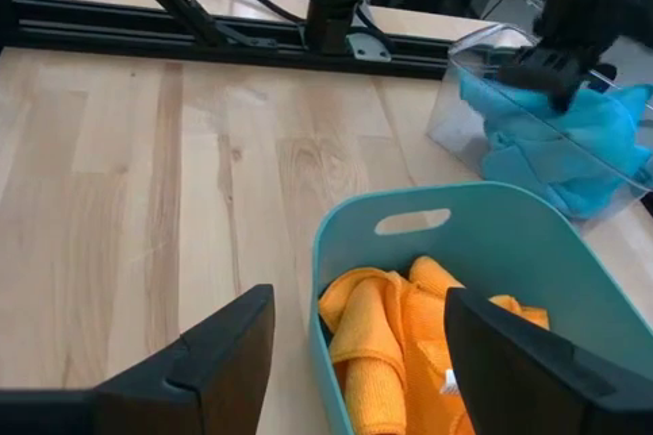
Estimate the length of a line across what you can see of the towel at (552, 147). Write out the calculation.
True size ≈ 15.5 cm
Edge pixels: (489, 142), (651, 155)
Size in pixels = √((651 − 489)² + (155 − 142)²) = 163 px
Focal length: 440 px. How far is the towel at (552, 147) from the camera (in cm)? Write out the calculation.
Depth = focal length × true size / size in pixels = 440 × 15.5 / 163 = 41.8 cm
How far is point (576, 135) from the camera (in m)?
0.41
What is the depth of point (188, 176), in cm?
40.5
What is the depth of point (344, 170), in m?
0.45
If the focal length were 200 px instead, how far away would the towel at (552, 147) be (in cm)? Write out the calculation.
Depth = focal length × true size / size in pixels = 200 × 15.5 / 163 = 19.0 cm
